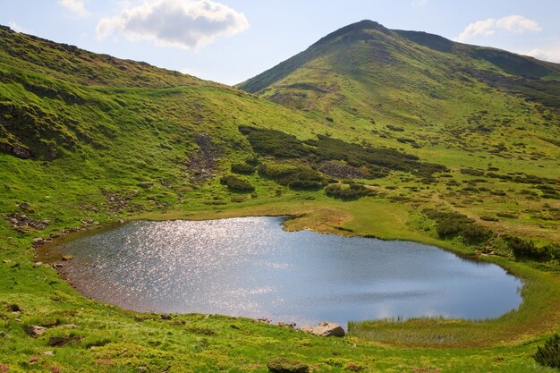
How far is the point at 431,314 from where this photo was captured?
38844 mm

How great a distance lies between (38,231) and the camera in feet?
190

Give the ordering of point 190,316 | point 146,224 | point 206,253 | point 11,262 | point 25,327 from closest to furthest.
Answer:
point 25,327, point 190,316, point 11,262, point 206,253, point 146,224

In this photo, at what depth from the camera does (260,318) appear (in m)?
37.6

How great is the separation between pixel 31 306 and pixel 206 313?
49.2 feet

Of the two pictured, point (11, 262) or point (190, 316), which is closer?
point (190, 316)

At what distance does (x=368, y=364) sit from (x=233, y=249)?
35671mm

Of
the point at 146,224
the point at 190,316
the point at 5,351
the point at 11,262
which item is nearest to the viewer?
the point at 5,351

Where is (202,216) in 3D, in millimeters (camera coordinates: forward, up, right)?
(76438, -5952, -15602)

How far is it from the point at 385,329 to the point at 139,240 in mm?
40775

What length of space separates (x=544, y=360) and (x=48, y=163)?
8569cm

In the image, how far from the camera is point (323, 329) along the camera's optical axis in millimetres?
34062

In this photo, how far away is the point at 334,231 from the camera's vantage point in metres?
68.7

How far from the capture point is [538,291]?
43031mm

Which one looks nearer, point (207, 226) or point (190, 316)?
point (190, 316)

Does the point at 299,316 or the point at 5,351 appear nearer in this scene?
the point at 5,351

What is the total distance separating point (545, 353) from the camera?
76.4 feet

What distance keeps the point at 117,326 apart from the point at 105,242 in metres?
33.7

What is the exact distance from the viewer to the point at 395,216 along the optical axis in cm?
7594

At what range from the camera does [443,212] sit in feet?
241

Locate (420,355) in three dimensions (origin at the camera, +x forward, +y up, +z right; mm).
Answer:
(28750, -12822, 10617)

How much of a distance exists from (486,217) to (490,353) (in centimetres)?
4683

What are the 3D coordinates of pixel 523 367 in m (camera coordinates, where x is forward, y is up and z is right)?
(22.77, -10.85, 14.64)
